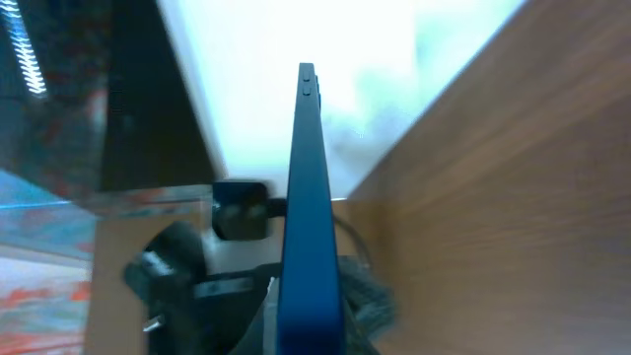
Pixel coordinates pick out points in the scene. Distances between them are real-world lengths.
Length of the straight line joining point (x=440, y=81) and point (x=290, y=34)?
0.253 m
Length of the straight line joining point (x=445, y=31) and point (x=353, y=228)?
0.719 m
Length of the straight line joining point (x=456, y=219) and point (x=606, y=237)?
0.216 m
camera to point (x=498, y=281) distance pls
0.416 m
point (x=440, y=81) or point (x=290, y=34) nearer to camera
point (x=290, y=34)
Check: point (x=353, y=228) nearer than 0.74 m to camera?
no
